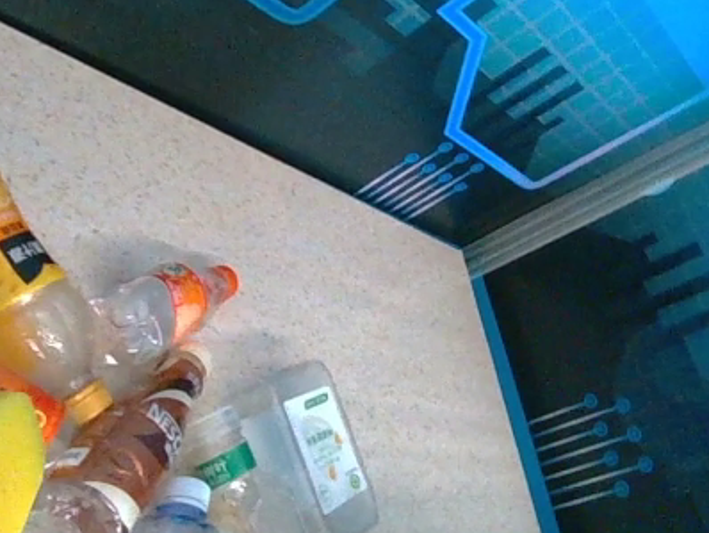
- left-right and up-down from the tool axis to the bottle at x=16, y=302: Left: 0.208 metres, down: 0.169 metres.
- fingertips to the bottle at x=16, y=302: 0.365 metres.
